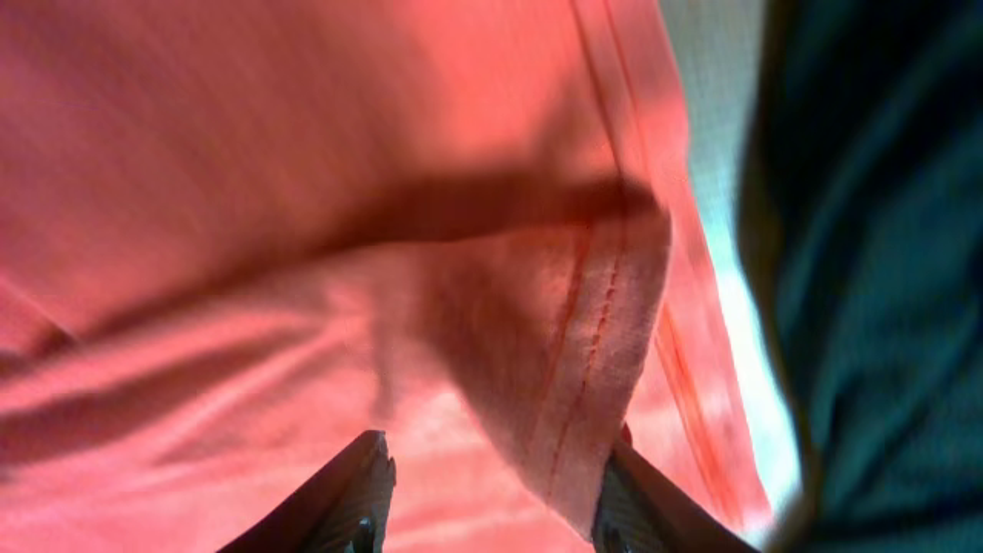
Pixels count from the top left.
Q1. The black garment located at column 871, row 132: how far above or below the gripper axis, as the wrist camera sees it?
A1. up: 5.7 centimetres

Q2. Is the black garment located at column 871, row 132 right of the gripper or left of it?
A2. right

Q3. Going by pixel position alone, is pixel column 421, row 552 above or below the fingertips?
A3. below

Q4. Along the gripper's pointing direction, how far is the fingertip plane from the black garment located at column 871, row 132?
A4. 2.1 centimetres

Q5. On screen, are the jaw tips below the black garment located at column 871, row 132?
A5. yes

